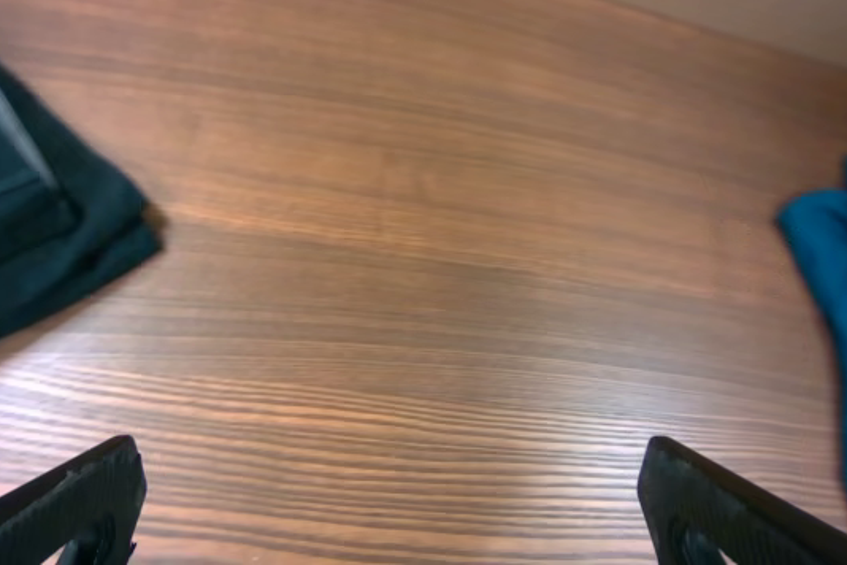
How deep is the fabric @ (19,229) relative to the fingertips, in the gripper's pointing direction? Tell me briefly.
Looks like 8.9 inches.
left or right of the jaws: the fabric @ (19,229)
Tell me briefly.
Easy: left.
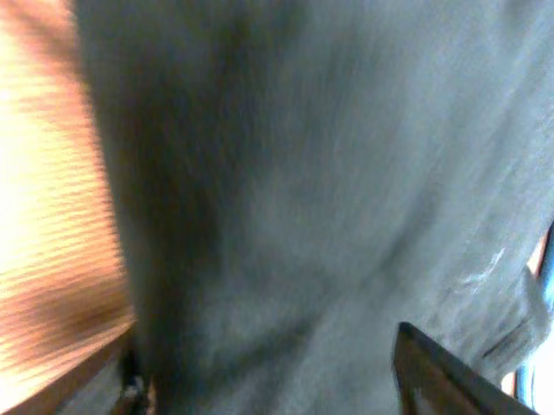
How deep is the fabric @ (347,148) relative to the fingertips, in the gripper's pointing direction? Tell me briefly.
Looks like 2.4 inches.
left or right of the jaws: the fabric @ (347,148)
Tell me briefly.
Easy: right.
